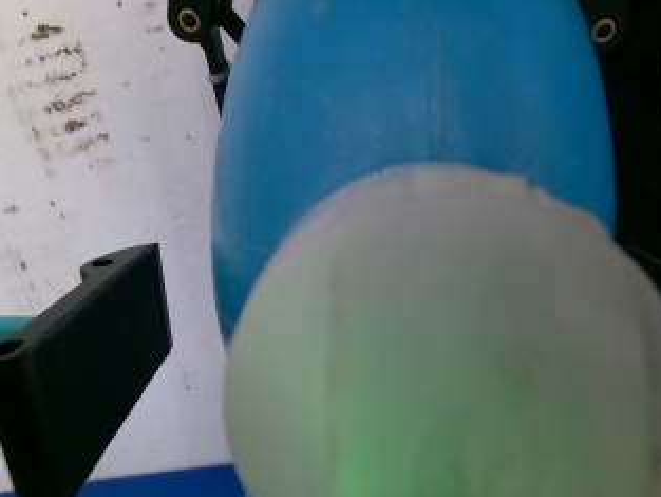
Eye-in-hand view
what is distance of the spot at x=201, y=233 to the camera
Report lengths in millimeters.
About 254 mm from the camera.
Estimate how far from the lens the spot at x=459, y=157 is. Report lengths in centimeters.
Roughly 6.6 cm.
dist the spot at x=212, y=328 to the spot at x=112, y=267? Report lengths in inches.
About 7.5 in, straight-line.
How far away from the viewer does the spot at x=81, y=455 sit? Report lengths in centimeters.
Around 7.2 cm.
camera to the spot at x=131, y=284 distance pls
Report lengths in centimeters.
Roughly 8.7 cm.
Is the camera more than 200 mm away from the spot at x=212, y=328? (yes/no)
Yes.
